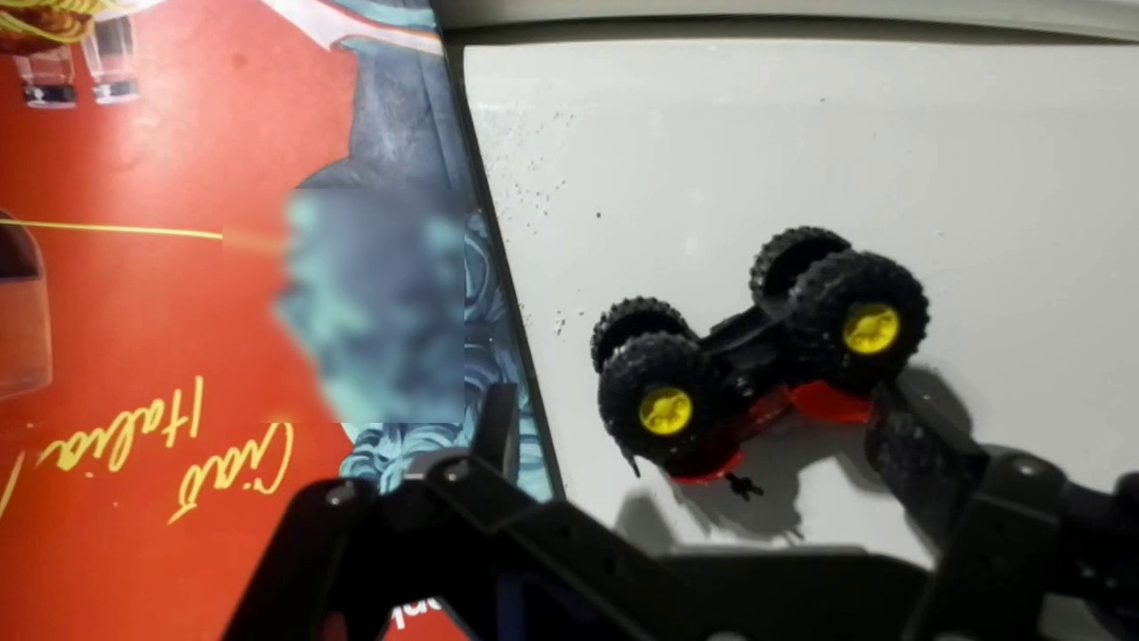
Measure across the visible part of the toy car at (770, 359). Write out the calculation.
True span ≈ 8.0 cm
Opposite edges: (607, 430), (923, 294)
Apparent span = sqrt((923 - 607)^2 + (430 - 294)^2) = 344 px
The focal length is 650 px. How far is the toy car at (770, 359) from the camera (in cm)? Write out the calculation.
Depth = focal length * true span / apparent span = 650 * 8.0 / 344 = 15.1 cm
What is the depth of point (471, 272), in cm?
21.2
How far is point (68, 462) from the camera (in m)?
0.210
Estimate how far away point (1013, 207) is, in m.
0.201
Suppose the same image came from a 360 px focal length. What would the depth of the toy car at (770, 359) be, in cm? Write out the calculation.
Depth = focal length * true span / apparent span = 360 * 8.0 / 344 = 8.4 cm
